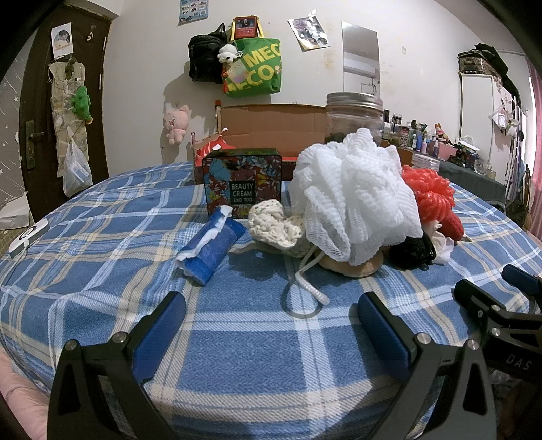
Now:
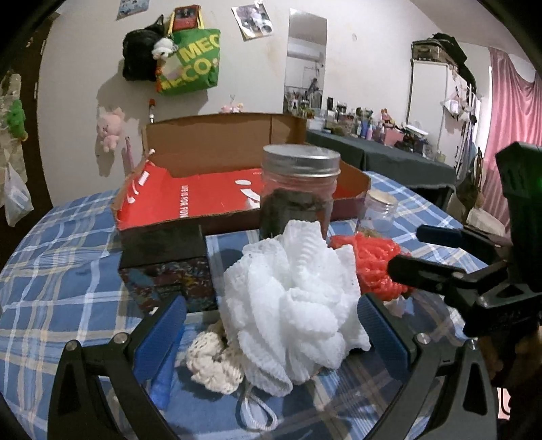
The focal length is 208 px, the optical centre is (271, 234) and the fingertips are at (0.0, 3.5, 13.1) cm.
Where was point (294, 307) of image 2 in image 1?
[353, 162]
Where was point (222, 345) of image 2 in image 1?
[285, 216]
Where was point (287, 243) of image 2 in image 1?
[345, 142]
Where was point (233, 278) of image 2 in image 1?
[304, 155]
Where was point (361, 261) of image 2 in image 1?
[407, 176]
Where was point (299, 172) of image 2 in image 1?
[353, 102]
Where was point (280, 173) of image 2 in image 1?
[338, 104]
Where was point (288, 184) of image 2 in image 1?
[344, 114]
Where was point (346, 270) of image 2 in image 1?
[393, 161]
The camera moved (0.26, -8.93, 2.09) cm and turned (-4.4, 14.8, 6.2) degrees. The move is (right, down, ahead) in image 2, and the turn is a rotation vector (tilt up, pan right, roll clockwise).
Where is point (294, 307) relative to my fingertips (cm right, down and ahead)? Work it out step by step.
Same point in image 1: (353, 162)
Lens distortion: too large to triangulate
Depth ≈ 9.3 cm
Right of the camera = (x − centre x) × depth ÷ focal length = (294 − 271) × 9.3 ÷ 208 = 1.0 cm
Down from the camera = (y − centre y) × depth ÷ focal length = (307 − 234) × 9.3 ÷ 208 = 3.3 cm
Offset = (right, down, depth) − fingertips = (1.0, 3.3, 9.3) − (0.0, 3.5, 13.1) = (1.0, -0.2, -3.8) cm
Between the fingers? maybe
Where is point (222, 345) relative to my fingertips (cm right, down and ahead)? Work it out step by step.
Same point in image 1: (285, 216)
Lens distortion: too large to triangulate
Depth ≈ 11.2 cm
Right of the camera ≈ -3.0 cm
Down from the camera ≈ 6.8 cm
Offset = (right, down, depth) − fingertips = (-3.0, 6.8, 11.2) − (0.0, 3.5, 13.1) = (-3.0, 3.3, -1.9) cm
Between the fingers? no
